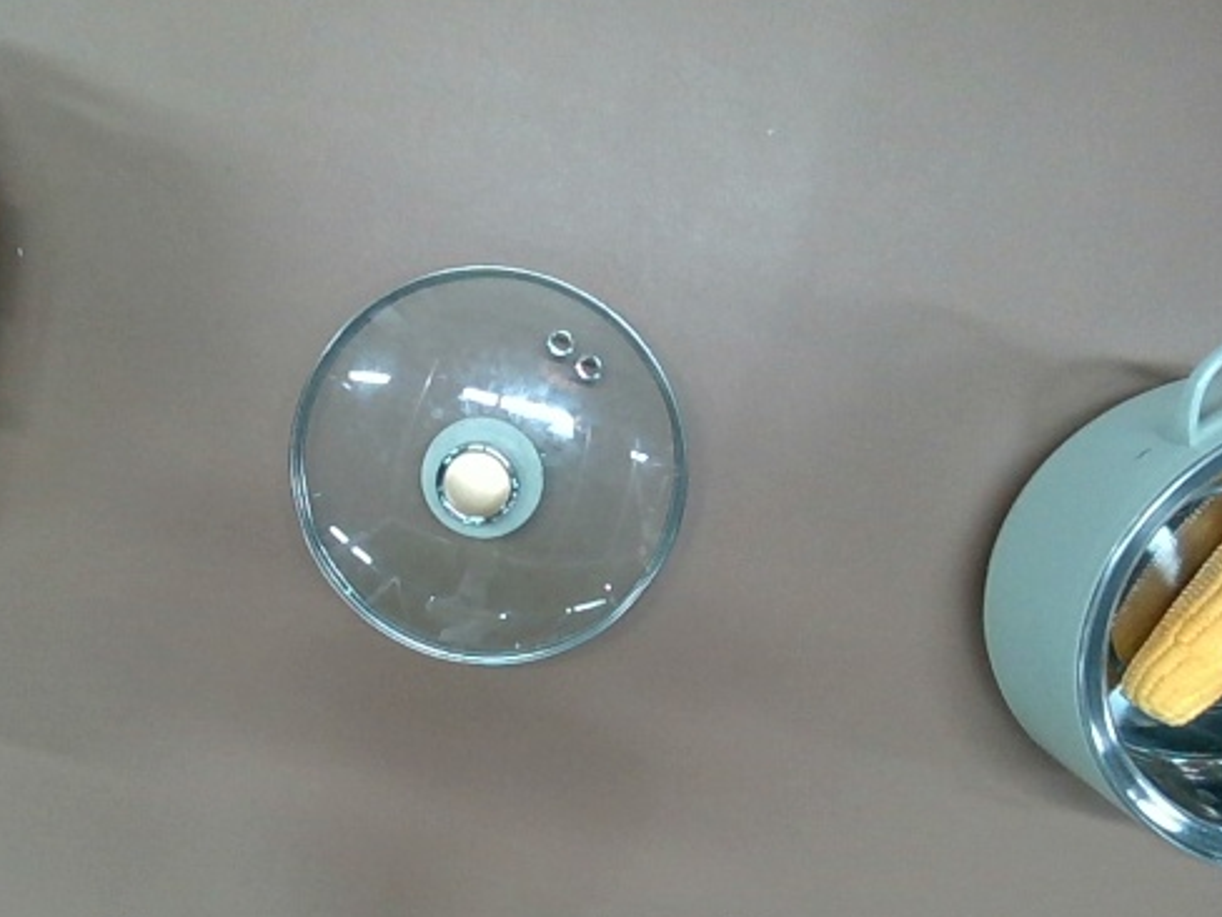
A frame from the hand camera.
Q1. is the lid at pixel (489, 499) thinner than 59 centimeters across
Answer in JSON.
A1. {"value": true}

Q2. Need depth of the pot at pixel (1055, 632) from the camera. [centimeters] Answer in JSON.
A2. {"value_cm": 48.5}

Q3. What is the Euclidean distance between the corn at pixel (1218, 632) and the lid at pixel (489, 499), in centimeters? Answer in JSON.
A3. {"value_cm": 38.8}

